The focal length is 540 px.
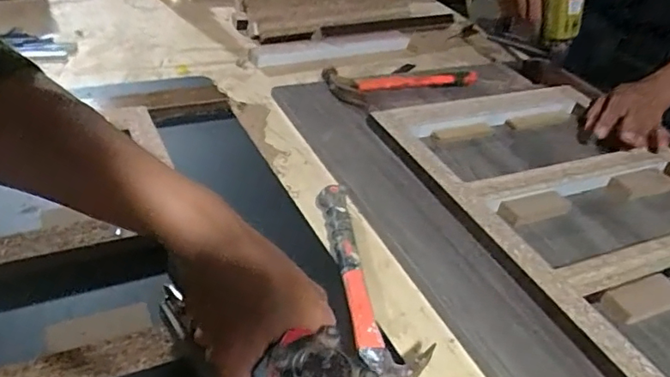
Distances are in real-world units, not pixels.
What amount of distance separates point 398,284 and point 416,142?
0.735 feet

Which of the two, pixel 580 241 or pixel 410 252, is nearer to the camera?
pixel 410 252

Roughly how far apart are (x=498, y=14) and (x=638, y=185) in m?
0.428

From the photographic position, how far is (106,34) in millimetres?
968

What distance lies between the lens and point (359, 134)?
741 millimetres

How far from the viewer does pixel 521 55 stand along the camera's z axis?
3.604 feet

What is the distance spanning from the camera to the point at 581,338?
49.8 centimetres

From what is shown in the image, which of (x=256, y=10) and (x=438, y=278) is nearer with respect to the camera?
(x=438, y=278)

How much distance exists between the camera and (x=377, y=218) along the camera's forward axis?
61.3 cm

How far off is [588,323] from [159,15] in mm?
897

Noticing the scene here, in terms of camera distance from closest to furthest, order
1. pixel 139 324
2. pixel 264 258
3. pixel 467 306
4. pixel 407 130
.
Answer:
pixel 264 258
pixel 139 324
pixel 467 306
pixel 407 130

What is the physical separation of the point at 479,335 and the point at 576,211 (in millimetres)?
256

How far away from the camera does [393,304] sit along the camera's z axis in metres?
0.535

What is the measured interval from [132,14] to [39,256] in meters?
0.680

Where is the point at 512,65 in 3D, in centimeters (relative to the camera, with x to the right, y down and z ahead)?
(35.1, -24.4, 111.3)

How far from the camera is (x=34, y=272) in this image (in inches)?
18.17

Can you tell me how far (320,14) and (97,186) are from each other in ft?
2.679

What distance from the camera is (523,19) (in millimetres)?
998

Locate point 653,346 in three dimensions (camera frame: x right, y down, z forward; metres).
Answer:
(0.295, 0.148, 0.519)

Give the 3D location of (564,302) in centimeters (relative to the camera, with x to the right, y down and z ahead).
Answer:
(21.8, 10.9, 52.7)

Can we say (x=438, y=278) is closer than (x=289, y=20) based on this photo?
Yes

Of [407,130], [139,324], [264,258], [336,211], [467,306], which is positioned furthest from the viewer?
[407,130]

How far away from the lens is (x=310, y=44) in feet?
3.195
